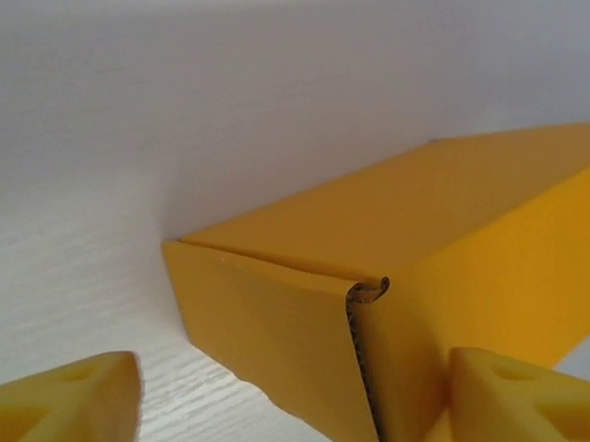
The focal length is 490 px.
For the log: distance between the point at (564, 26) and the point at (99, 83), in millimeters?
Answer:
300
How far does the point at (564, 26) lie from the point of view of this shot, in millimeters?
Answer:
316
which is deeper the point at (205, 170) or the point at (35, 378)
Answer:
point at (205, 170)
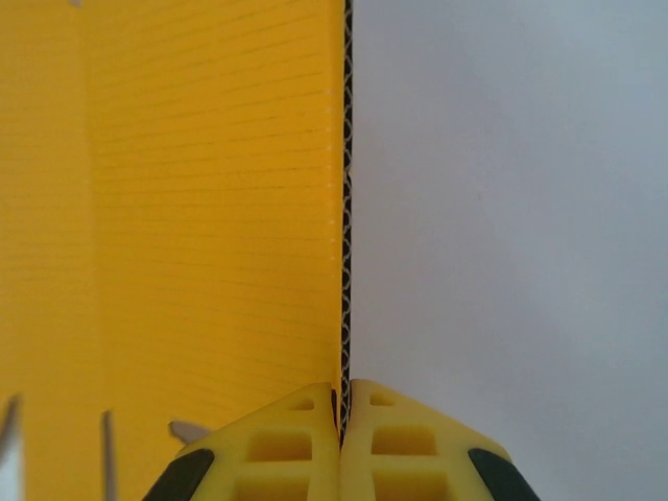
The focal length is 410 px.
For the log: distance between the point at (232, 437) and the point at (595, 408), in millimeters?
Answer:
201
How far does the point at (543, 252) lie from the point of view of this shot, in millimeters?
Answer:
208
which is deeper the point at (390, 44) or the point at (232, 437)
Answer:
point at (390, 44)
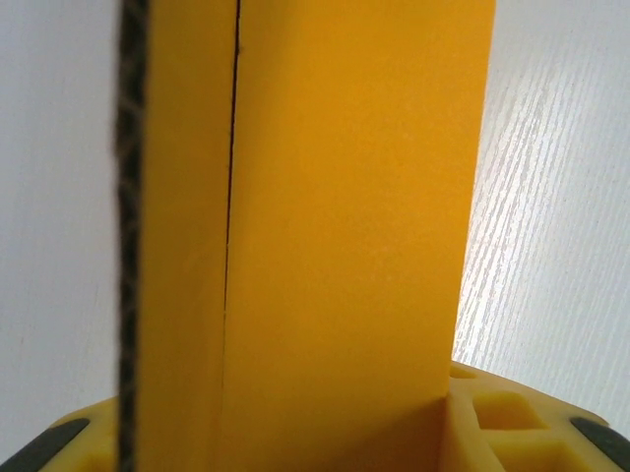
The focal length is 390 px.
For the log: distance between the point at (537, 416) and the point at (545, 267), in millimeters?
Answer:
123
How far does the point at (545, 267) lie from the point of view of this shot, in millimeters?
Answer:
167
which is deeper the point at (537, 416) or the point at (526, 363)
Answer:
point at (526, 363)
